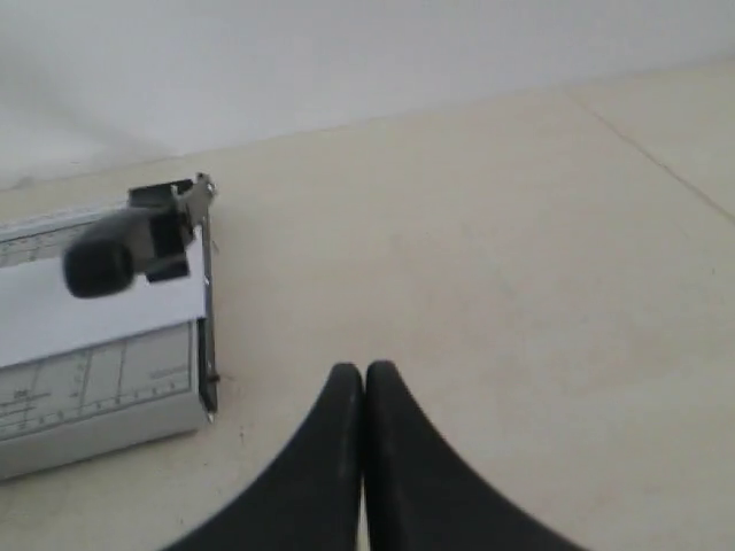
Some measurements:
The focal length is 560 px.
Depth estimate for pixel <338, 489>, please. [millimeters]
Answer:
It's about 72 mm away.
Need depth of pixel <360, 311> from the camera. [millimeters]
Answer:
Estimated at 396 mm.
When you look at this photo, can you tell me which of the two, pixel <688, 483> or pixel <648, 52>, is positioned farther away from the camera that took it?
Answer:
Pixel <648, 52>.
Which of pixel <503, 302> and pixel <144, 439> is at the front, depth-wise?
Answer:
Pixel <144, 439> is closest.
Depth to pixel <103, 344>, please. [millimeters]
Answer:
Roughly 346 mm.
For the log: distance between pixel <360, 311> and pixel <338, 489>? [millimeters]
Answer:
About 325 mm, straight-line.
